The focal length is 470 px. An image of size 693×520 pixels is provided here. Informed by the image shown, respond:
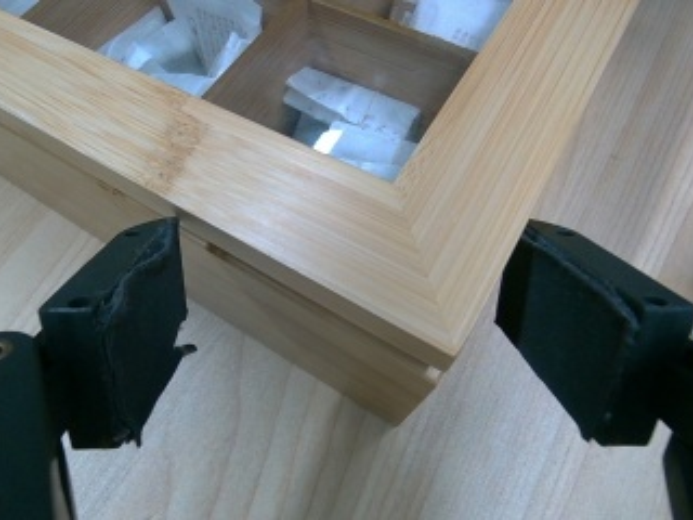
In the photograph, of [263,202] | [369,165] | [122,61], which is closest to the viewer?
[263,202]

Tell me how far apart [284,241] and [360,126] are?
0.072 metres

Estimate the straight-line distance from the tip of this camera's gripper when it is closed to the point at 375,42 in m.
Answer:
0.064

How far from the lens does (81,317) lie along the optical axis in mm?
63

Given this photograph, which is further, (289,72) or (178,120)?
(289,72)

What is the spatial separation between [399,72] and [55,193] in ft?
0.417

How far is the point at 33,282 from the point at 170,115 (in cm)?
12.9

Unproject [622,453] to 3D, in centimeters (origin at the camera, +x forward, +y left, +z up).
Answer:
(15.4, -8.7, -6.1)

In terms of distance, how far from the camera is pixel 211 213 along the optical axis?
0.272 feet

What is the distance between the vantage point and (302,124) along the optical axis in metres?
0.152

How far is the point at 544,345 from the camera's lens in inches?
3.38

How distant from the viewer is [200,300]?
0.538 feet

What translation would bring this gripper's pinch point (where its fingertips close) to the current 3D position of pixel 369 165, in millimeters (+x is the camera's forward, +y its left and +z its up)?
(26, -10, 22)

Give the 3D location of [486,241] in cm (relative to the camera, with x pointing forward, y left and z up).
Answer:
(7.9, -2.3, 0.3)

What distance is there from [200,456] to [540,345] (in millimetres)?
116

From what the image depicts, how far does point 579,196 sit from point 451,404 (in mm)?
101

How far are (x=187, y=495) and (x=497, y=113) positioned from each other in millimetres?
141

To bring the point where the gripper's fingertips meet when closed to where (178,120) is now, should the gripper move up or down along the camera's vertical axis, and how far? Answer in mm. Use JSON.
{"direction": "up", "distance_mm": 23}

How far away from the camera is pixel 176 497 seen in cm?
14.6

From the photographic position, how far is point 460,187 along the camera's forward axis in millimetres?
84

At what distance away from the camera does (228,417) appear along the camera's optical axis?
157mm

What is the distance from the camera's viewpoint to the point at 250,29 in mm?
143

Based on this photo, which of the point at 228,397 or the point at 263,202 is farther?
the point at 228,397

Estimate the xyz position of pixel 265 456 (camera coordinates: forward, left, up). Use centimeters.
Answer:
(15.2, 2.7, -6.4)

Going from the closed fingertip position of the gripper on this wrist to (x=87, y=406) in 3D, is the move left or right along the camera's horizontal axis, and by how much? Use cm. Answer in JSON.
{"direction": "left", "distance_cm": 3.6}

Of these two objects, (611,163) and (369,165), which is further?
(611,163)

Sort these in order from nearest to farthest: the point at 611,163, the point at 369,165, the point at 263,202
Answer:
the point at 263,202
the point at 369,165
the point at 611,163
